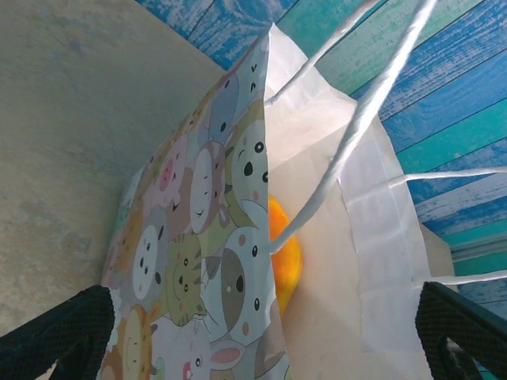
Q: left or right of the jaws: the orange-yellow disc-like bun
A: right
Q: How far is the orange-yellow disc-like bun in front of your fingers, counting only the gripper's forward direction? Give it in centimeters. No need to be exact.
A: 15
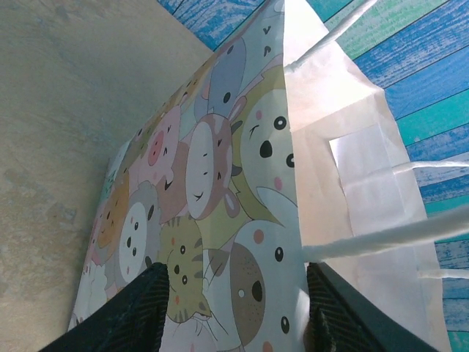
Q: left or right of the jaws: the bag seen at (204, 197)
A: left
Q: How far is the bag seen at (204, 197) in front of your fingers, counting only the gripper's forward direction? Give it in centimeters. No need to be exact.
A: 5
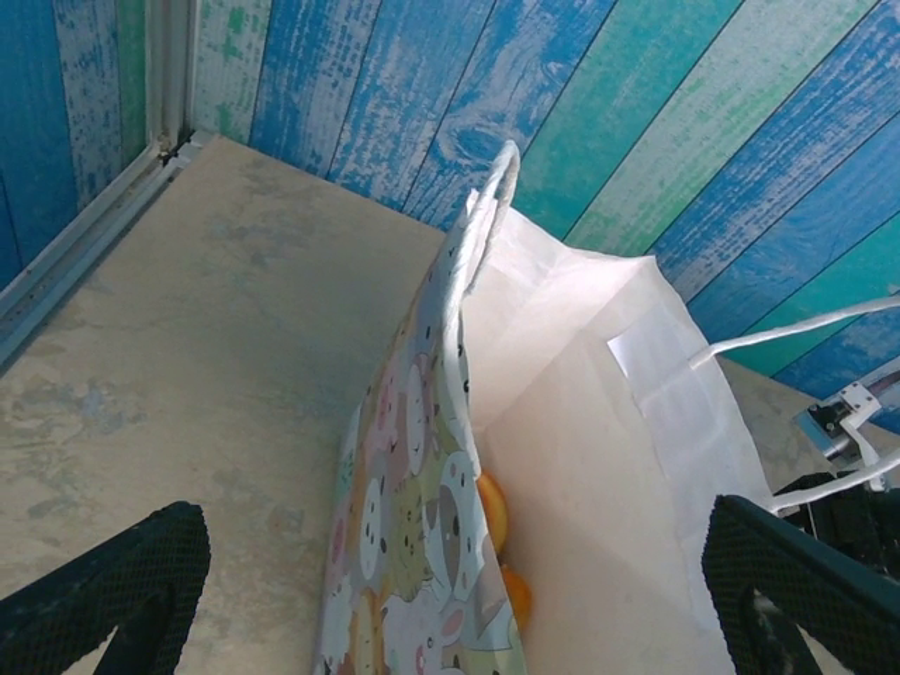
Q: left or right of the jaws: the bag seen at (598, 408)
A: right
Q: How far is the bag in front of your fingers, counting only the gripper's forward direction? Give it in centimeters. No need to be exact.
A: 20
